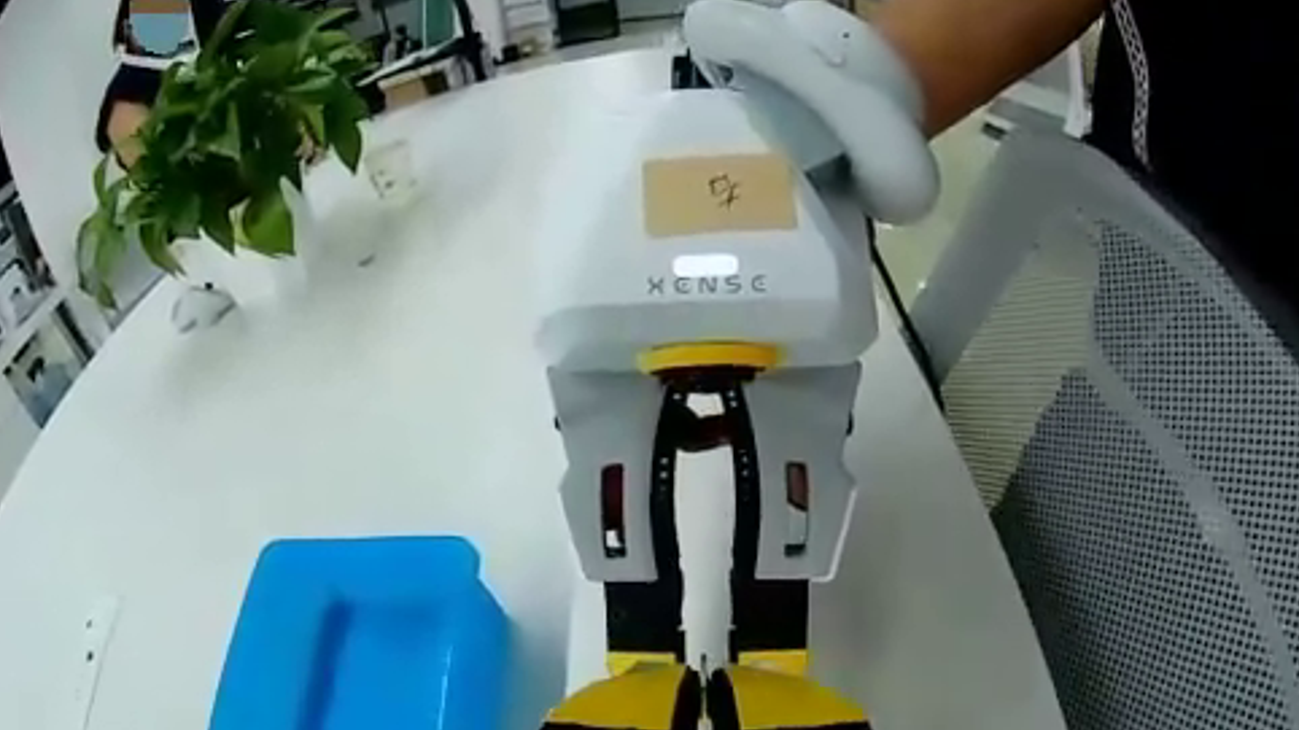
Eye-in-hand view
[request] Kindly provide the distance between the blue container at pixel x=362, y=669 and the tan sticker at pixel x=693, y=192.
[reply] 10in
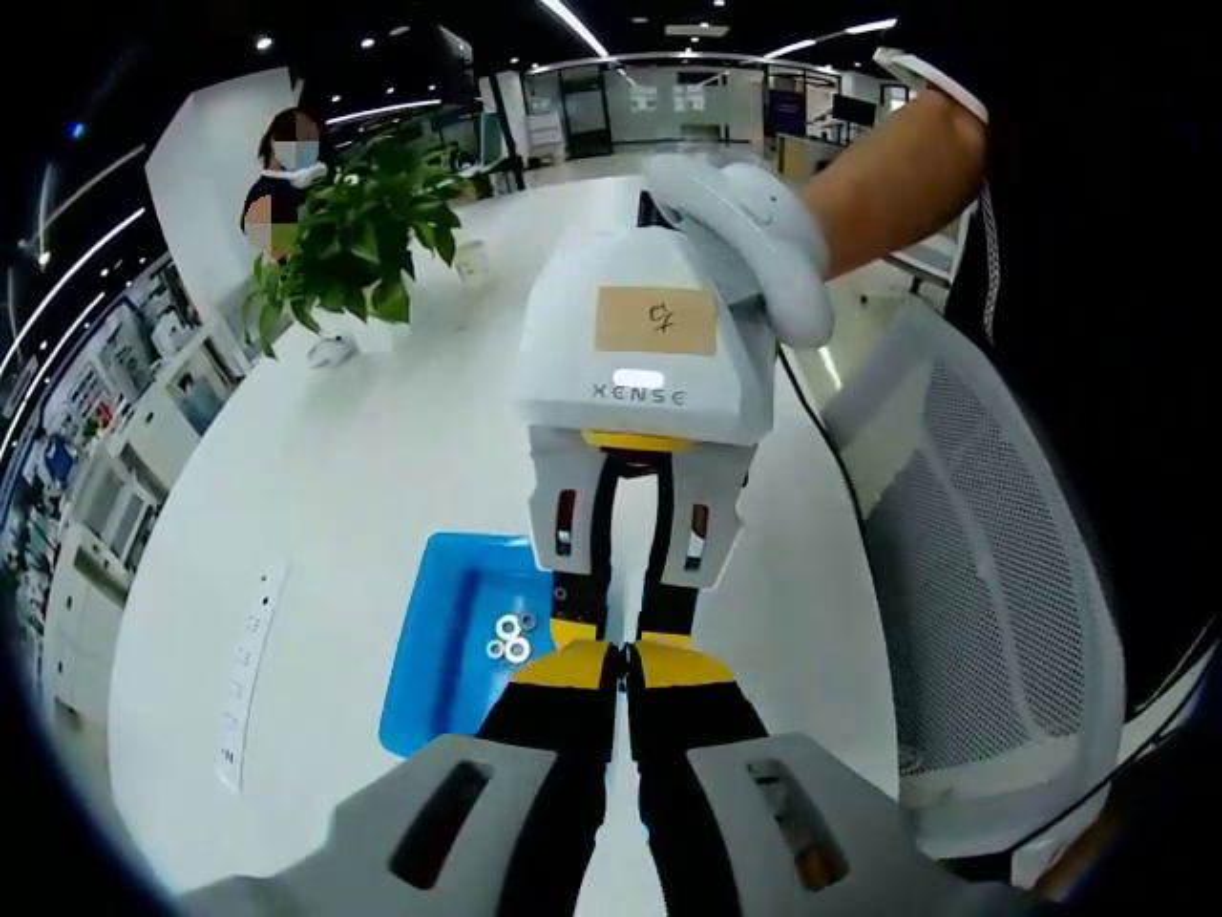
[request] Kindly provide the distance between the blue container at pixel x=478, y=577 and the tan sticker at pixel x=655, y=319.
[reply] 11in
